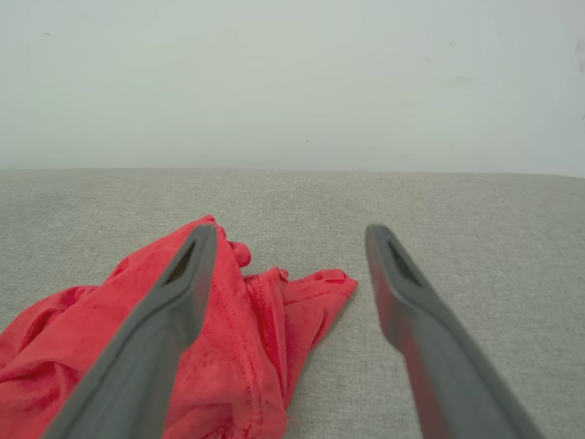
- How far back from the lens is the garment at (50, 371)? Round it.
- 17 centimetres
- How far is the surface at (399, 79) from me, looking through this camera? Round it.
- 55 centimetres
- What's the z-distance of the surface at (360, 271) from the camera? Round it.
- 31 centimetres
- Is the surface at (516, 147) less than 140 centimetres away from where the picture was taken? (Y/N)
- Y
